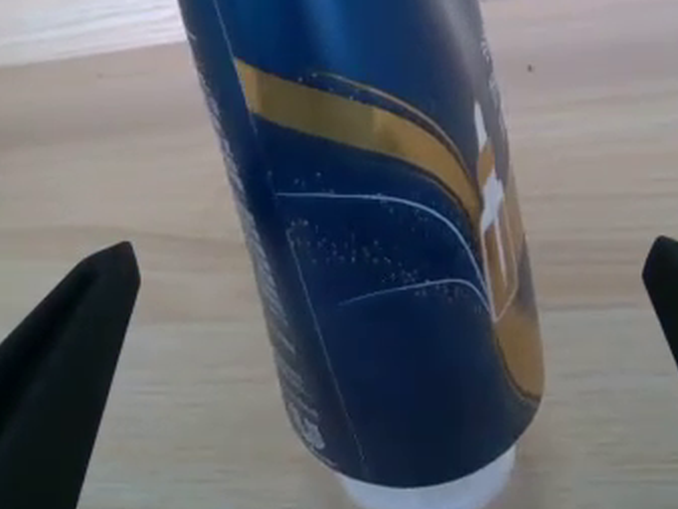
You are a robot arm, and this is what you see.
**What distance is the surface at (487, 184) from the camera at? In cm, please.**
10.0 cm.

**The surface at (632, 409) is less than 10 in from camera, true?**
Yes.

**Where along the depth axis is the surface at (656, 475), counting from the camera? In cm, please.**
14.7 cm.

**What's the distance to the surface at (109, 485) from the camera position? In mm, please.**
177 mm.

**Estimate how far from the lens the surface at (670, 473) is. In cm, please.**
14.6 cm.

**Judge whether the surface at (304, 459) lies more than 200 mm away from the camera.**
No.

